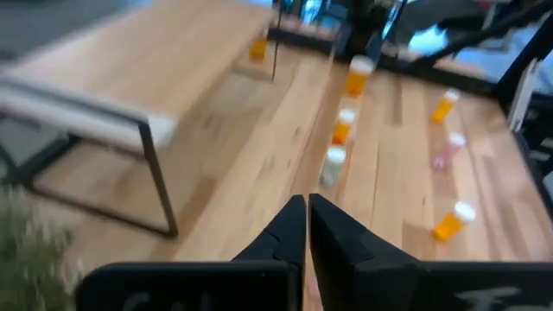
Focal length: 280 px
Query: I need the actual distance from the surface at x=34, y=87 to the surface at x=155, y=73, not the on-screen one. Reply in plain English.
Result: Around 111mm, point to point.
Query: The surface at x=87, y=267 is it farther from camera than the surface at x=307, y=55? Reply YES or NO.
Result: NO
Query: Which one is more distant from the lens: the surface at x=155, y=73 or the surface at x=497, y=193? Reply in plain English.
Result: That would be the surface at x=497, y=193.
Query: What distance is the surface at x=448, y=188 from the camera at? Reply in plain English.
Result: Roughly 458mm from the viewpoint.
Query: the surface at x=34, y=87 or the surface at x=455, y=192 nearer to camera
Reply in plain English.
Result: That would be the surface at x=34, y=87.
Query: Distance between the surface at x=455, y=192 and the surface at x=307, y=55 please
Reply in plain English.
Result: Looks like 470mm.
